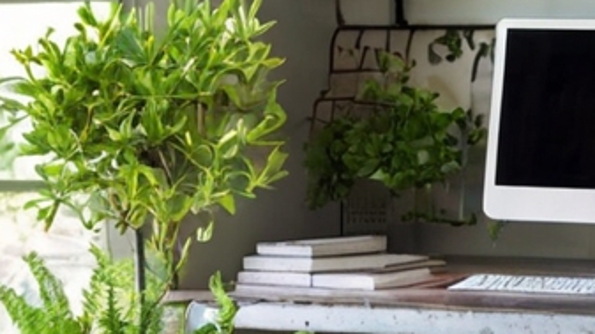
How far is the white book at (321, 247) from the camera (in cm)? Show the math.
Endpoints: (256, 252), (387, 243)
Actual span: about 22.8 cm
Span in pixels = sqrt((387 - 256)^2 + (252 - 243)^2) = 131 px
Focal length: about 1970 px
Depth = focal length * actual span / span in pixels = 1970 * 22.8 / 131 = 342.9 cm
